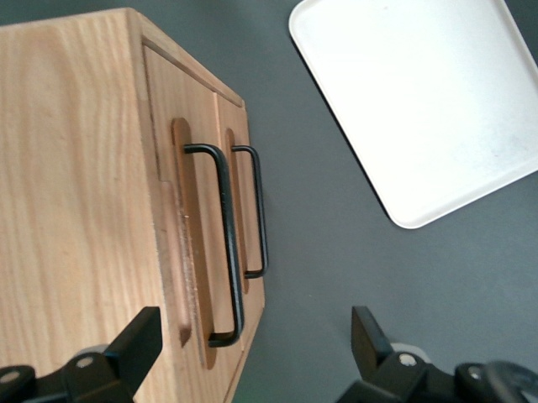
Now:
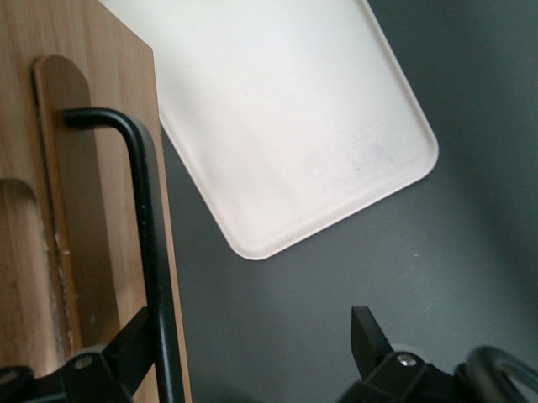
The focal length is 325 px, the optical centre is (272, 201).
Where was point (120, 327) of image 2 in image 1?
moved
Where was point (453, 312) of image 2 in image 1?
out of view
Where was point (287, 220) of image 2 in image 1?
[436, 197]
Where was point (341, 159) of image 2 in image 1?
[483, 148]
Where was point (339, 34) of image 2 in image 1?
[486, 49]
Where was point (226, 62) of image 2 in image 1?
[392, 74]
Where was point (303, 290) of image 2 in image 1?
[447, 252]
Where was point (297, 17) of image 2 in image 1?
[451, 37]
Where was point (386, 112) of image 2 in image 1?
[523, 110]
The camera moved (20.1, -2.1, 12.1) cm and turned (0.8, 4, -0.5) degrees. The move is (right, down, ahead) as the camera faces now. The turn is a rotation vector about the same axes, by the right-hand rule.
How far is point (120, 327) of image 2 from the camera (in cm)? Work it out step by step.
Same point in image 1: it moved, so can't triangulate
Depth ≈ 15.3 cm
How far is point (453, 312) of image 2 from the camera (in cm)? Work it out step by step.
Same point in image 1: out of view, so can't triangulate
Depth ≈ 40.0 cm
